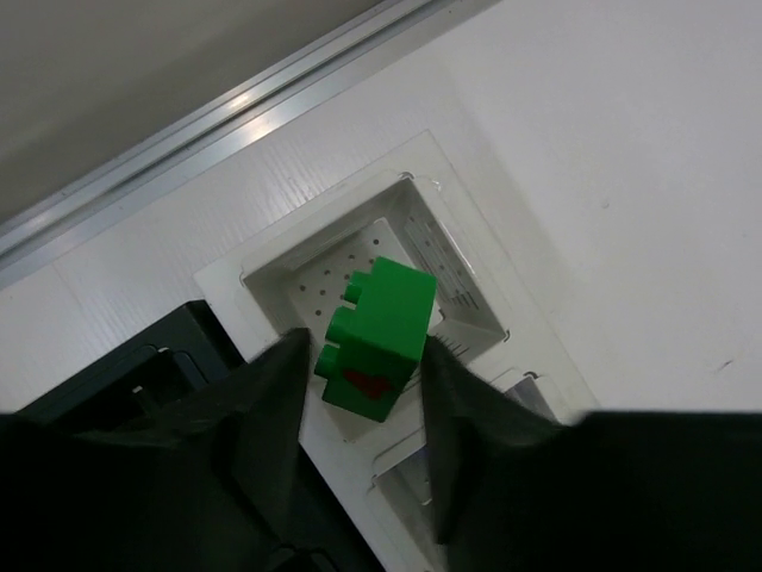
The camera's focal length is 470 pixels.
Operator: the green lego how wide
Robot: 0.03 m.
Operator: How long do you think the green lego is?
Robot: 0.05 m.
Operator: For this image, determine the depth of the green lego.
Robot: 0.13 m.
